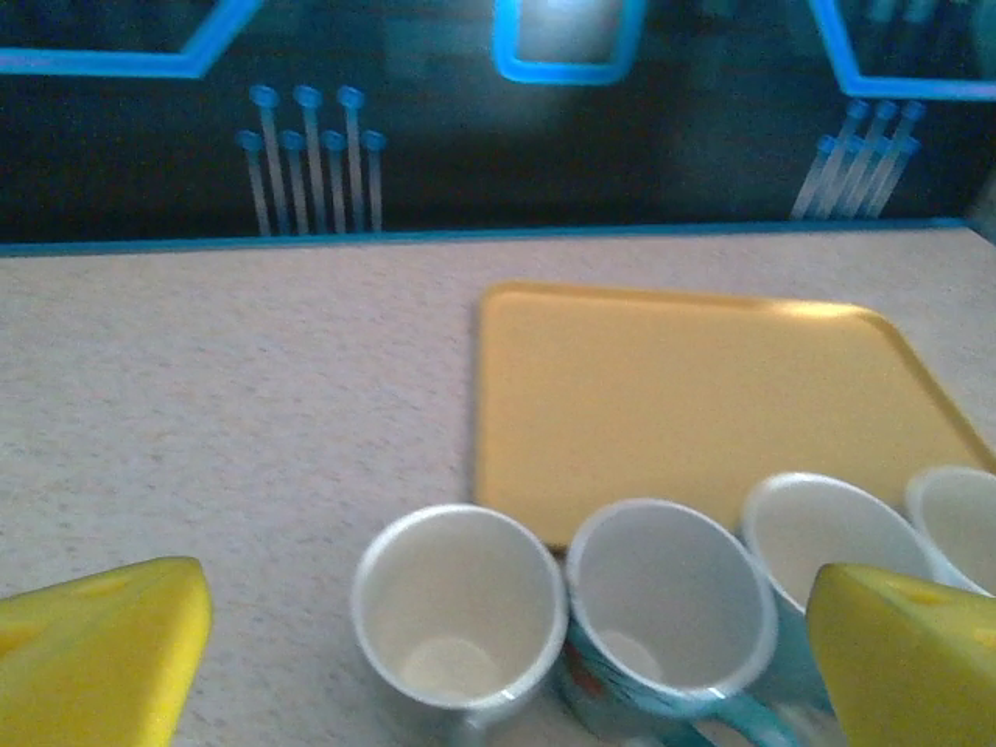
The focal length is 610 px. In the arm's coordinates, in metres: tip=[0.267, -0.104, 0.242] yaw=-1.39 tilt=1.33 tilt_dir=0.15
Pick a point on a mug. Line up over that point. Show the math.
Mug: pixel (458, 606)
Spot straight below the gripper: below the image
Error right in the image ≈ -0.001 m
Error up in the image ≈ 0.096 m
Image right, in the arm's axes = (cos(yaw), sin(yaw)) = (cos(-1.39), sin(-1.39)) = (0.180, -0.984)
Image up, in the arm's axes = (-sin(yaw), cos(yaw)) = (0.984, 0.180)
Move = error right × image right + error up × image up = -0.001 × (0.180, -0.984) + 0.096 × (0.984, 0.180) = (0.094, 0.018) m
New position = tip + move = (0.267, -0.104) + (0.094, 0.018) = (0.361, -0.086) m
Length of the move = √(0.094² + 0.018²) = 0.096 m
Already lined up (within 0.02 m)? 0.096 ≥ 0.02, so no
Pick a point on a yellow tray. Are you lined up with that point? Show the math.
Yellow tray: pixel (617, 396)
Spot straight below the gripper: below the image
Error right in the image ≈ 0.109 m
Error up in the image ≈ 0.290 m
Image right, in the arm's axes = (cos(yaw), sin(yaw)) = (cos(-1.39), sin(-1.39)) = (0.180, -0.984)
Image up, in the arm's axes = (-sin(yaw), cos(yaw)) = (0.984, 0.180)
Move = error right × image right + error up × image up = 0.109 × (0.180, -0.984) + 0.290 × (0.984, 0.180) = (0.305, -0.055) m
New position = tip + move = (0.267, -0.104) + (0.305, -0.055) = (0.572, -0.159) m
Length of the move = √(0.305² + (-0.055)²) = 0.310 m
Lined up (within 0.02 m)? 0.310 ≥ 0.02, so no
